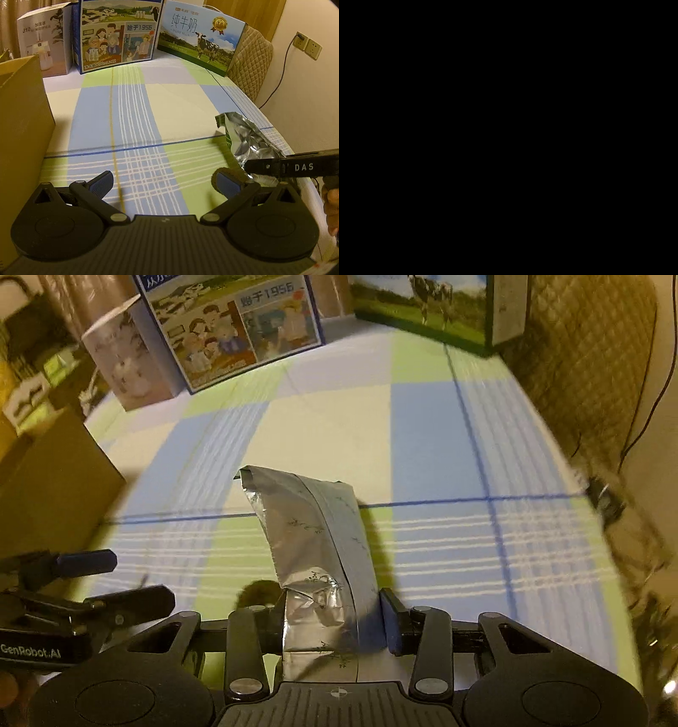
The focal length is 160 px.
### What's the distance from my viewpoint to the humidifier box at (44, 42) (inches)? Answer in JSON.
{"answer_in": 9.2}

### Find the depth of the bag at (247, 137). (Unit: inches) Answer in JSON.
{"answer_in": 7.3}

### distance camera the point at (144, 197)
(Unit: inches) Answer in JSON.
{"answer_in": 7.1}

